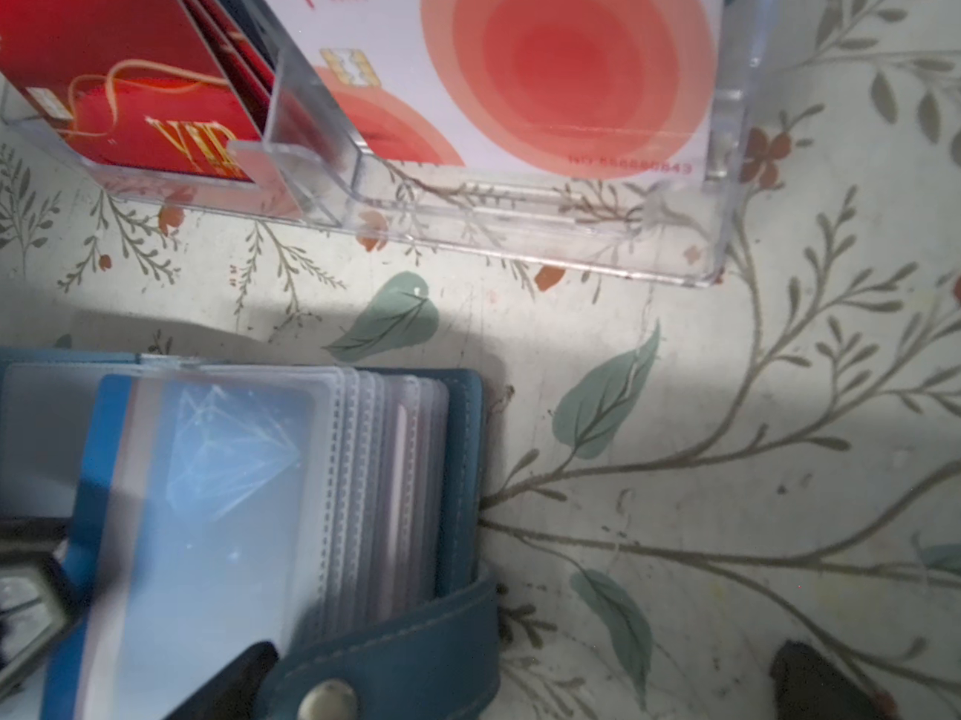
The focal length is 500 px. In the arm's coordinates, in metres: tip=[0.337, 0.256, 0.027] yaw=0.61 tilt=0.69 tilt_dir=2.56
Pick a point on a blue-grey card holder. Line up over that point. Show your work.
Blue-grey card holder: pixel (422, 659)
Going straight down, the gripper lands at: (549, 644)
Offset right in the picture ≈ -0.015 m
Offset up in the picture ≈ 0.005 m (measured in the arm's xy plane; from this camera angle, the point appears below the landing spot)
Picture right, in the arm's axes = (cos(yaw), sin(yaw)) = (cos(0.61), sin(0.61)) = (0.820, 0.573)
Picture up, in the arm's axes = (-sin(yaw), cos(yaw)) = (-0.573, 0.820)
Move = offset right · picture right + offset up · picture up = -0.015 · (0.820, 0.573) + 0.005 · (-0.573, 0.820) = (-0.015, -0.004) m
Target = tip + move = (0.337, 0.256) + (-0.015, -0.004) = (0.322, 0.252) m
Length of the move = √((-0.015)² + (-0.004)²) = 0.016 m
Already lined up (within 0.02 m)? 0.016 < 0.02, so yes
